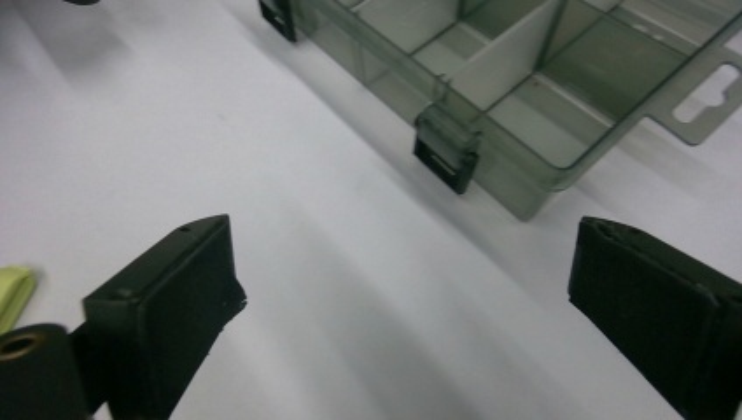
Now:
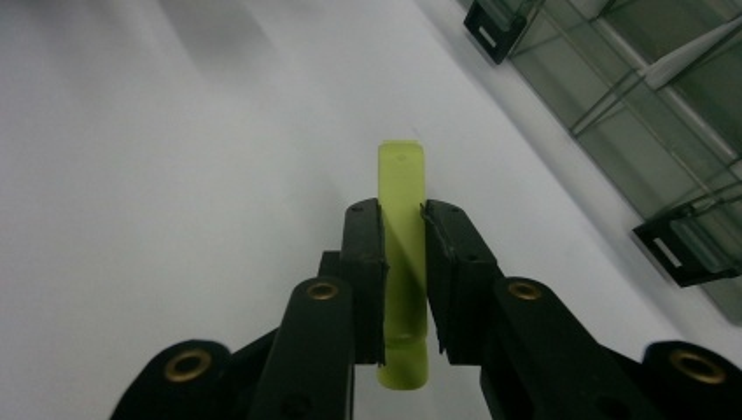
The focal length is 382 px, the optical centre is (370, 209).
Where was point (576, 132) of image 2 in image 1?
[367, 80]
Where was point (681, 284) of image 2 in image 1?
[458, 192]
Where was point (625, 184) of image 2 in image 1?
[406, 114]
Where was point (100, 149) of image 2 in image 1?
out of view
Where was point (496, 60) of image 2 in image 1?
[289, 39]
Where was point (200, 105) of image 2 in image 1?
[41, 137]
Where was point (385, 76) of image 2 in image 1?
[198, 77]
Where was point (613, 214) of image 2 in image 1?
[404, 145]
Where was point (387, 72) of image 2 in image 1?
[200, 74]
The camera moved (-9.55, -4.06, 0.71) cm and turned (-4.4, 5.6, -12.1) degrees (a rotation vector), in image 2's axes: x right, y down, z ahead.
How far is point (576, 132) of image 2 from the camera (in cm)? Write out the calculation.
Match in image 1: (367, 80)
Lens distortion: small
Without the rotation = (367, 80) rotated by (4.4, -5.6, 12.1) degrees = (360, 45)
Disparity in x = 360 − 576 = -216 px
Pixels from centre = 360 − 370 = -10 px
Depth = (focal length × move right − pixels from centre × move ahead) ÷ disparity = (382 × (-9.55) − (-10) × 0.71) ÷ (-216) = (-3648.1 − (-7.1)) ÷ (-216) = -3641 ÷ (-216) = 16.9 cm
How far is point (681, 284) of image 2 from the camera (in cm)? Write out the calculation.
Match in image 1: (458, 192)
Lens distortion: small
Without the rotation = (458, 192) rotated by (4.4, -5.6, 12.1) degrees = (425, 178)
Disparity in x = 425 − 681 = -256 px
Pixels from centre = 425 − 370 = 55 px
Depth = (focal length × move right − pixels from centre × move ahead) ÷ disparity = (382 × (-9.55) − 55 × 0.71) ÷ (-256) = (-3648.1 − 39.05) ÷ (-256) = -3687.15 ÷ (-256) = 14.4 cm
